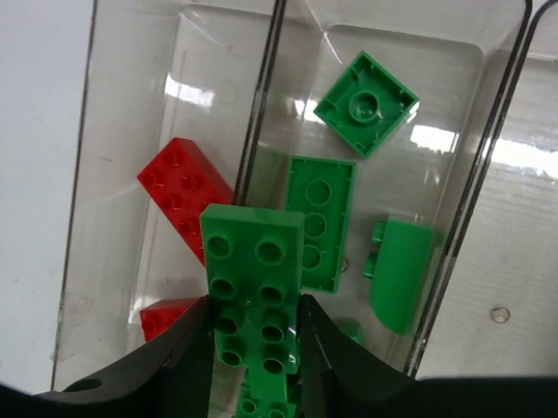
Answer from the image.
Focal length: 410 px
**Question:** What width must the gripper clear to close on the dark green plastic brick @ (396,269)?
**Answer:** 2.5 cm

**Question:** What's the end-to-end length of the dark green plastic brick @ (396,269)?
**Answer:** 4.4 cm

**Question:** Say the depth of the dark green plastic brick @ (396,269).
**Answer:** 17.1 cm

